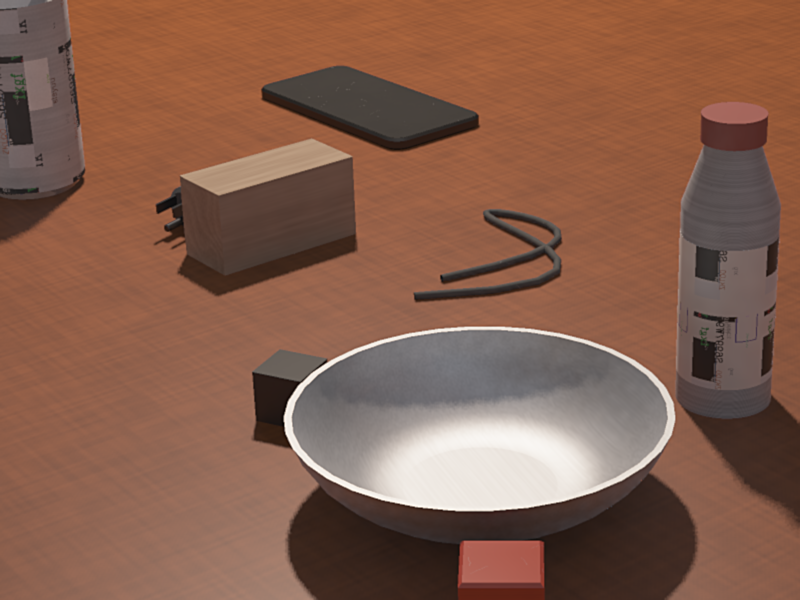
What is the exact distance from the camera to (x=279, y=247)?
1087 millimetres

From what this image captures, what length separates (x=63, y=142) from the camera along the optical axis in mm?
1180

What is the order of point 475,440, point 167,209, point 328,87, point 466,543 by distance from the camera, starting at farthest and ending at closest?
point 328,87
point 167,209
point 475,440
point 466,543

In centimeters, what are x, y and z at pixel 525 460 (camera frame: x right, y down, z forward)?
(5.7, 7.3, 85.7)

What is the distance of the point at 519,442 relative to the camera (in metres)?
0.872

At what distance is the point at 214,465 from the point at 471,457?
0.118m

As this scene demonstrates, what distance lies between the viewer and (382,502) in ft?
2.488

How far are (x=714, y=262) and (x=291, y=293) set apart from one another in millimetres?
271

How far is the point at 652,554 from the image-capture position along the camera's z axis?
79.0 centimetres

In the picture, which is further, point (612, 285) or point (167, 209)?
point (167, 209)

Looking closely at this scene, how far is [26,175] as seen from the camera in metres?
1.175

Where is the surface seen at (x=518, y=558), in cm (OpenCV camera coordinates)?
(4.6, 10.0, 73.0)

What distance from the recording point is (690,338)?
0.889m

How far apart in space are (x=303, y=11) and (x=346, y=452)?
77.1 centimetres

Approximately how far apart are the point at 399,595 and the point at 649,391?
6.13 inches

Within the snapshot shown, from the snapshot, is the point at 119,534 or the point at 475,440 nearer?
the point at 119,534

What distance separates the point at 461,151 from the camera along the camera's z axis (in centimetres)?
124.0
